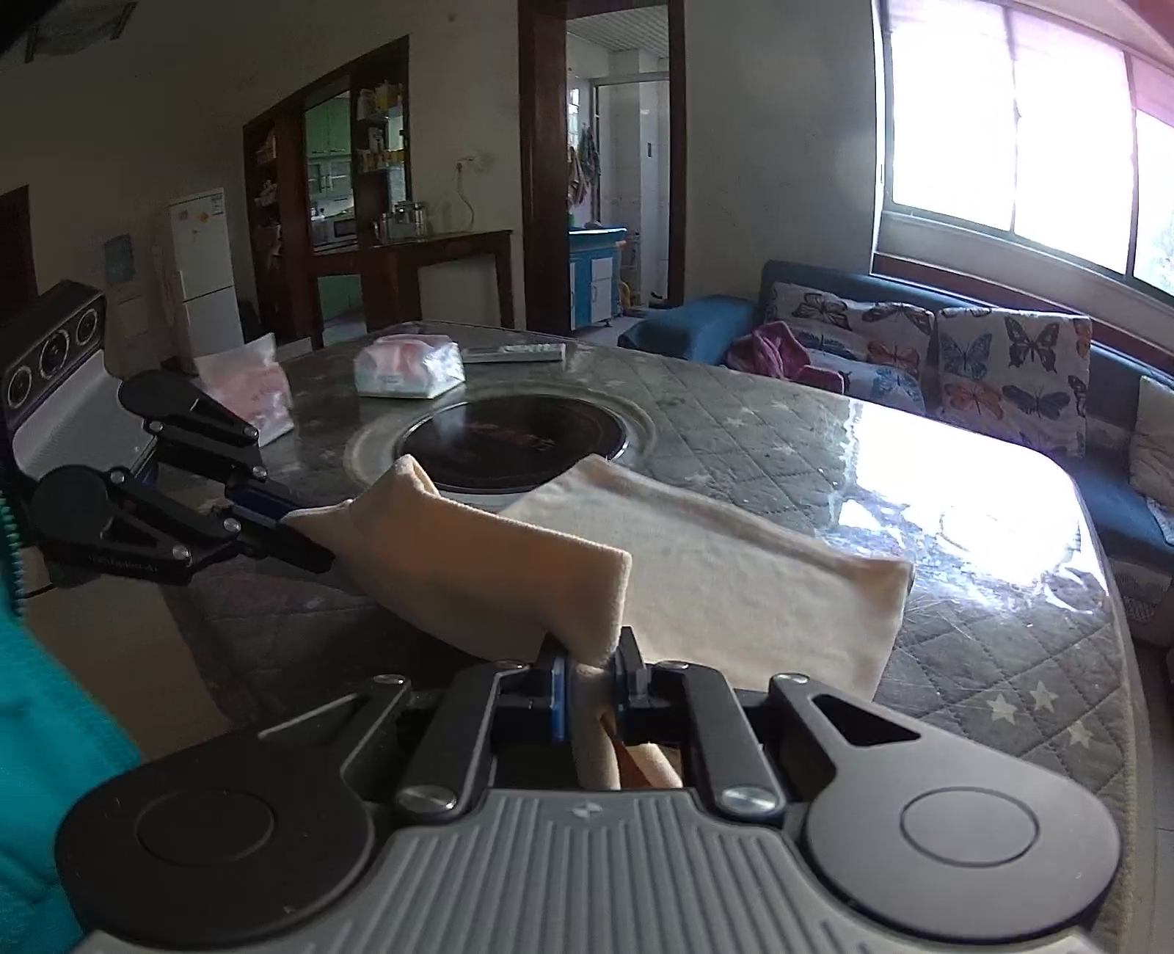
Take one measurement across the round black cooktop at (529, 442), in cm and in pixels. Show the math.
Real size ≈ 23.3 cm
Endpoints: (396, 449), (625, 438)
Size in the image = √((625 − 396)² + (449 − 438)²) = 229 px
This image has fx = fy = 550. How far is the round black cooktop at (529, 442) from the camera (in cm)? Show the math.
Depth = focal length × real size / size in the image = 550 × 23.3 / 229 = 56.0 cm
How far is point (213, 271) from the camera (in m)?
2.78
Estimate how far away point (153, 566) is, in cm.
17.7
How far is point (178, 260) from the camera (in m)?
2.53
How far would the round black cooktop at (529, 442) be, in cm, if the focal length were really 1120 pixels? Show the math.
Depth = focal length × real size / size in the image = 1120 × 23.3 / 229 = 114.0 cm
